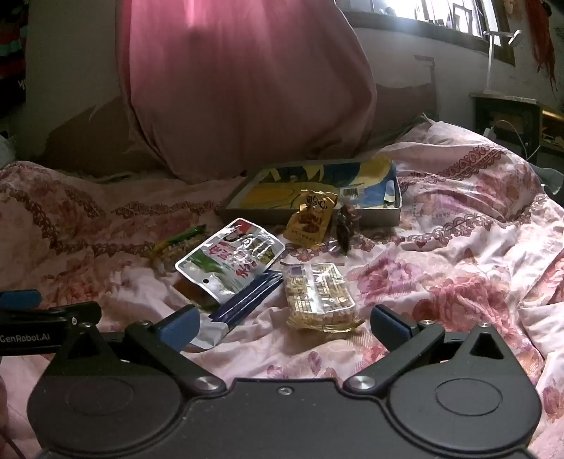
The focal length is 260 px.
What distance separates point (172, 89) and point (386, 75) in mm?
772

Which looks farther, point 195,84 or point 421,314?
point 195,84

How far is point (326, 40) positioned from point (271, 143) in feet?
1.289

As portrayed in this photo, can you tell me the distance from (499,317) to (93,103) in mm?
1405

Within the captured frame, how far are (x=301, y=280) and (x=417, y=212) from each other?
0.291 metres

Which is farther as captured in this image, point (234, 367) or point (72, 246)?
point (72, 246)

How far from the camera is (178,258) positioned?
389 millimetres

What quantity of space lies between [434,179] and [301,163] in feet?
1.126

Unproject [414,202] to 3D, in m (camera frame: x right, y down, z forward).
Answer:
(0.257, -0.082, 0.476)

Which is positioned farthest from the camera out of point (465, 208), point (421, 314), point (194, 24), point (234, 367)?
point (194, 24)

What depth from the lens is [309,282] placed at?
313mm

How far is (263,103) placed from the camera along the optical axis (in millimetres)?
748

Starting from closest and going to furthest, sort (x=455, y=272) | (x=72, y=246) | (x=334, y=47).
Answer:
1. (x=455, y=272)
2. (x=72, y=246)
3. (x=334, y=47)

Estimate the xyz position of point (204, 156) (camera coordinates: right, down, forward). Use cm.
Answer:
(-26.5, -28.6, 81.3)

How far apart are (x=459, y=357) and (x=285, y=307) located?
25.9cm

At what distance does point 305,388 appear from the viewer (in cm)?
5.6

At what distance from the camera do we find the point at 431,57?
73.6 centimetres

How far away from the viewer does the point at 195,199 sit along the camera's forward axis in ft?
2.051

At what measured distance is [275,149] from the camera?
845 millimetres

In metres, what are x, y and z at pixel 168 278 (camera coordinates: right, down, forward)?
(-0.174, 0.051, 0.364)

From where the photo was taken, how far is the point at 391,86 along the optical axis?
809 millimetres

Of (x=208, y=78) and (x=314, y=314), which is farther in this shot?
(x=208, y=78)

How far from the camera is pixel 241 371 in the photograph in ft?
0.746
